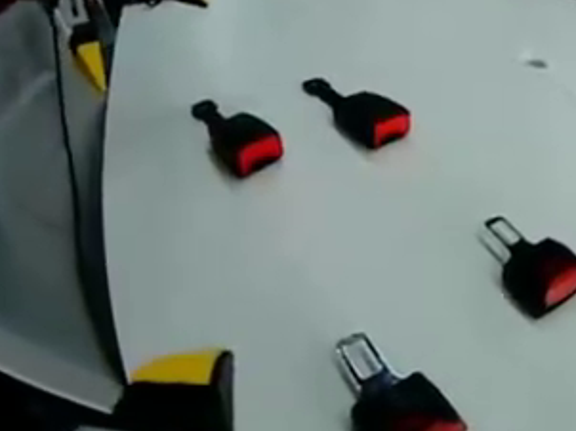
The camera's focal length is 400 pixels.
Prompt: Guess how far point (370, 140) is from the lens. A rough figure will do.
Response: Approximately 36 cm

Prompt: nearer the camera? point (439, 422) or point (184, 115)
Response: Point (439, 422)

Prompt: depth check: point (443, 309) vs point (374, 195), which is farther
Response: Point (374, 195)

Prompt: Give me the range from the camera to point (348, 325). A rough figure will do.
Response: Approximately 26 cm

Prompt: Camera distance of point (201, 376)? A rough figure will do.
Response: Approximately 10 cm

